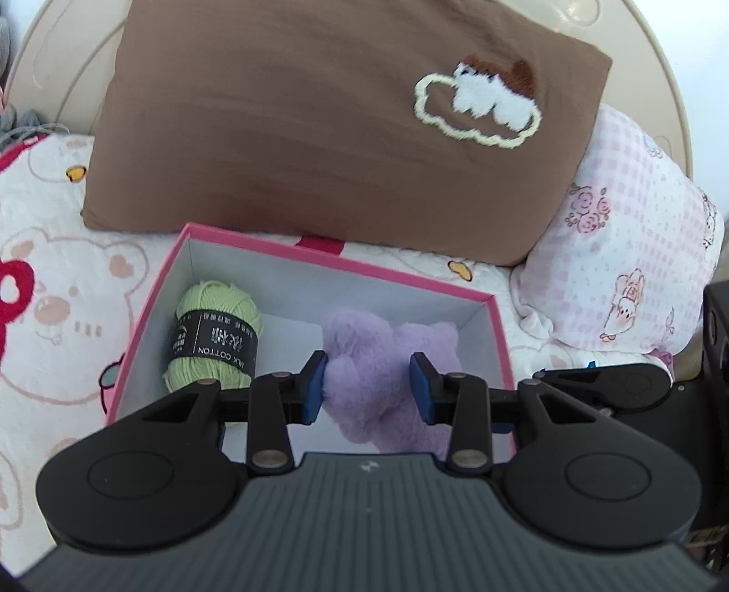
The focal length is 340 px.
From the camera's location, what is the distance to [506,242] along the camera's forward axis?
0.463 meters

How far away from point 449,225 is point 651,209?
38.3 cm

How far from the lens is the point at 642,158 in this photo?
0.385 meters

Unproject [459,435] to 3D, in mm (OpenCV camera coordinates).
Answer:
(20, 35, 68)

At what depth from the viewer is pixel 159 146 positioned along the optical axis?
0.283 metres

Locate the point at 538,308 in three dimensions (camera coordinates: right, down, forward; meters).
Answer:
(0.252, 0.040, 0.454)

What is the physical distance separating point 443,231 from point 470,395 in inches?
14.49

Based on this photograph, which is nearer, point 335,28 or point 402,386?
point 402,386

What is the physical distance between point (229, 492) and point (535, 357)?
1.544ft

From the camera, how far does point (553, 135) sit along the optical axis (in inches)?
13.83

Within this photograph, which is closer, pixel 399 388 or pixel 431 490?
pixel 431 490

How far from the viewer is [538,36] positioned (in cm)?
29.6

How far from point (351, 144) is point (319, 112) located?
4.9 centimetres

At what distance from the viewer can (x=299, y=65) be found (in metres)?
0.281

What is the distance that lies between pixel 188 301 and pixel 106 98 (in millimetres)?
265

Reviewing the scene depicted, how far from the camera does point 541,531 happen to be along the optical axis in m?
0.038

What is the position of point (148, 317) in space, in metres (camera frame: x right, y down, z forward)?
(-0.152, 0.025, 0.199)

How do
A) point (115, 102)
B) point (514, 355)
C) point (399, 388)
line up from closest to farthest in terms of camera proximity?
1. point (399, 388)
2. point (115, 102)
3. point (514, 355)

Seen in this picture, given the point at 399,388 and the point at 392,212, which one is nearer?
the point at 399,388

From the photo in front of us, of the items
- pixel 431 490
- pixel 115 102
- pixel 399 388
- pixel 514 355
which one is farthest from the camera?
pixel 514 355

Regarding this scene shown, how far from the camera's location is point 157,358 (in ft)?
0.720

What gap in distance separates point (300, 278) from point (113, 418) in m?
0.194

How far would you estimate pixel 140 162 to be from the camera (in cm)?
28.5
